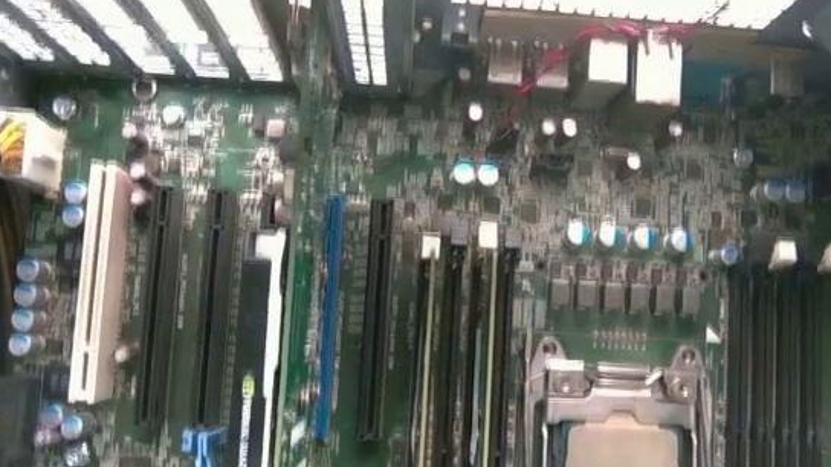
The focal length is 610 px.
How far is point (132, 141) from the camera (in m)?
0.225
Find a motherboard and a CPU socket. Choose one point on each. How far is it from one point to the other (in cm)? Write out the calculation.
Motherboard: at (335, 313), depth ≈ 23.0 cm
CPU socket: at (613, 446), depth ≈ 22.9 cm
Difference across the image ≈ 11.7 cm
Depth difference = 23.0 − 22.9 = 0.1 cm
Total distance = √(difference across the image² + depth difference²) = √(11.7² + 0.1²) = 11.7 cm
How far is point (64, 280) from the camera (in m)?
0.226
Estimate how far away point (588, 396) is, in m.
0.230
